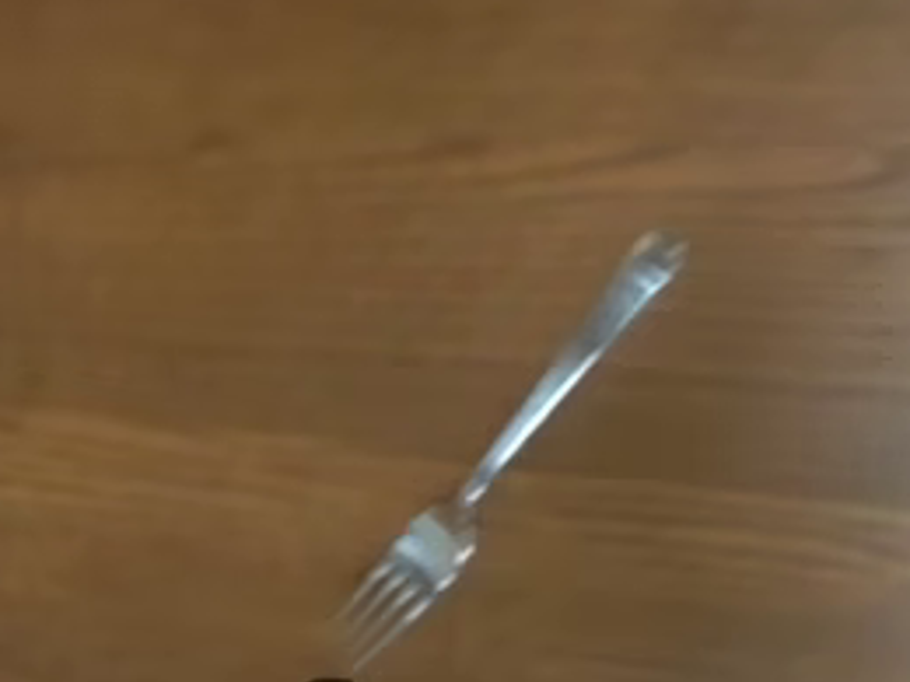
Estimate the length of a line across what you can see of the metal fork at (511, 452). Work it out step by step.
Real size ≈ 19.9 cm
Opposite edges: (348, 654), (683, 242)
Apparent size = √((683 − 348)² + (654 − 242)²) = 531 px
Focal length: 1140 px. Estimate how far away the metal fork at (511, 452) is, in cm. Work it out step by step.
Distance = focal length × real size / apparent size = 1140 × 19.9 / 531 = 42.7 cm
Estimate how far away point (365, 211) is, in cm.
44.2
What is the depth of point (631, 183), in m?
0.415
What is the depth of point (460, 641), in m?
0.418
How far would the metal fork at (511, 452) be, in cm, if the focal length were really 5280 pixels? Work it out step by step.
Distance = focal length × real size / apparent size = 5280 × 19.9 / 531 = 197.9 cm
